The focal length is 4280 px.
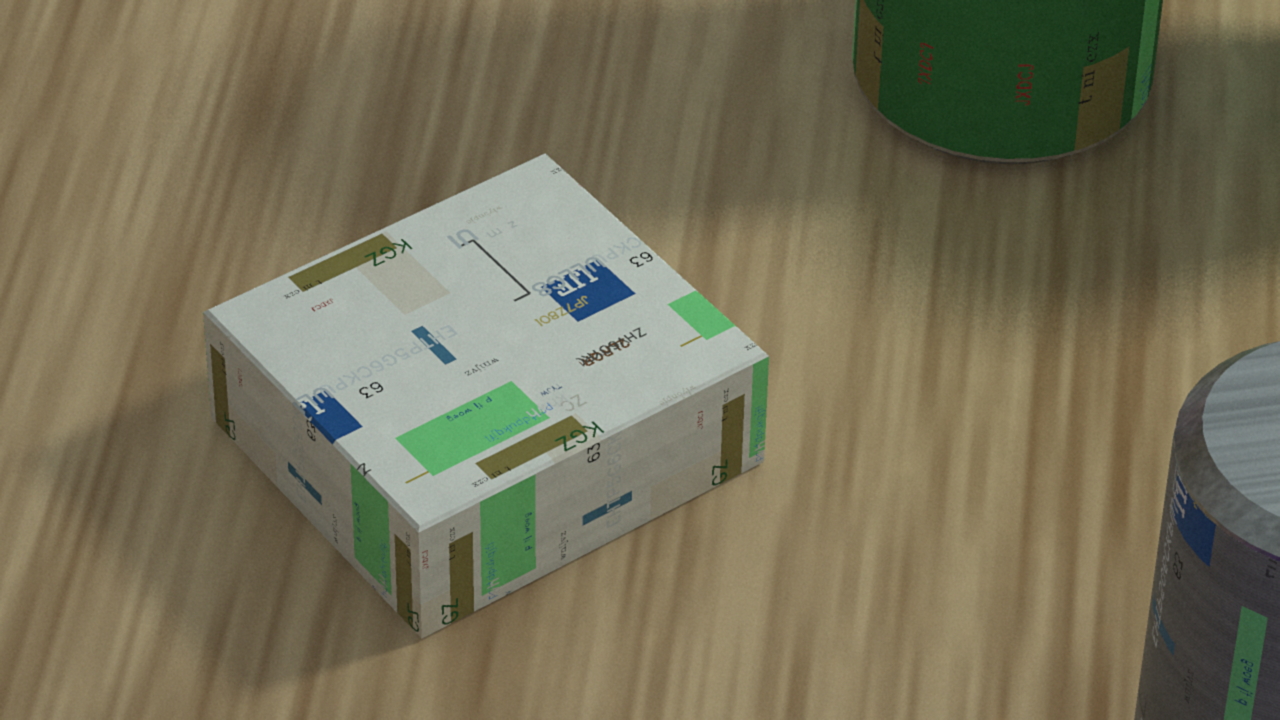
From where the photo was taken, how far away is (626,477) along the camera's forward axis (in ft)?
2.717

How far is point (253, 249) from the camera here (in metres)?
0.899

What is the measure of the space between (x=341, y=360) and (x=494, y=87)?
0.127 metres

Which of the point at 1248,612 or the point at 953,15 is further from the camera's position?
the point at 953,15

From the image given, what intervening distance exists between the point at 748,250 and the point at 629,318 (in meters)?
0.067

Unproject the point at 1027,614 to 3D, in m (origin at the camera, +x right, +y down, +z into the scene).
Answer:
(0.075, 0.049, 0.825)

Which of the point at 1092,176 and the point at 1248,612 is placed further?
the point at 1092,176

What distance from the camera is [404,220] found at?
0.861 m

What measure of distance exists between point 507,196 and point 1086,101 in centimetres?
13.1

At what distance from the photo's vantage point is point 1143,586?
0.831 metres

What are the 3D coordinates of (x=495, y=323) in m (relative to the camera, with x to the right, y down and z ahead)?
(-0.028, -0.007, 0.839)

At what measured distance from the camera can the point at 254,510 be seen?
0.843 metres

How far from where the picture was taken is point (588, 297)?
84.5 cm

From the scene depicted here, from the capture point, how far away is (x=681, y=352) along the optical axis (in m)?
0.833

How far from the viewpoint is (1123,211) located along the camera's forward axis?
0.912 meters

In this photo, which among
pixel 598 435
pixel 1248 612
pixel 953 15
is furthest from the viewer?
pixel 953 15

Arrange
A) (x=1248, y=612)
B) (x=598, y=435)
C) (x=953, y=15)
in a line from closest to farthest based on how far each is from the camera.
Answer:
(x=1248, y=612), (x=598, y=435), (x=953, y=15)

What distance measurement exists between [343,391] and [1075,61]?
7.12 inches

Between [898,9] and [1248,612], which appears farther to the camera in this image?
[898,9]

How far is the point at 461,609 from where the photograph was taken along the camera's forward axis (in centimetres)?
82.0

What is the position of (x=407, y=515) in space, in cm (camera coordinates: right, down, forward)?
(-4.3, 2.9, 80.0)

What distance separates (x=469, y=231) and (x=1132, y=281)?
14.2 centimetres
